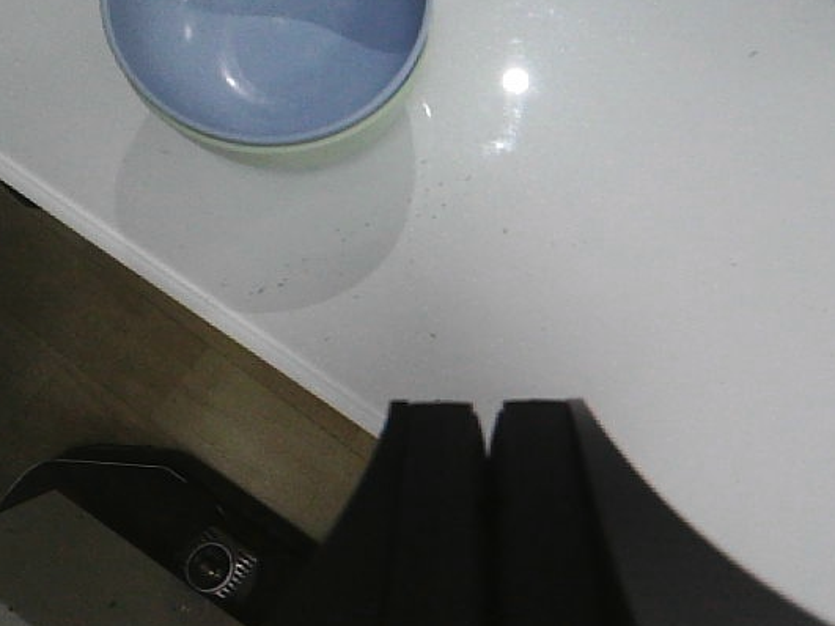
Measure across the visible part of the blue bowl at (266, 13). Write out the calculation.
True size ~ 13.0 cm
Opposite edges: (102, 20), (426, 20)
Apparent size = 426 - 102 = 324 px
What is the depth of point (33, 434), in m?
1.052
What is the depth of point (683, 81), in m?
0.403
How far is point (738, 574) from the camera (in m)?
0.075
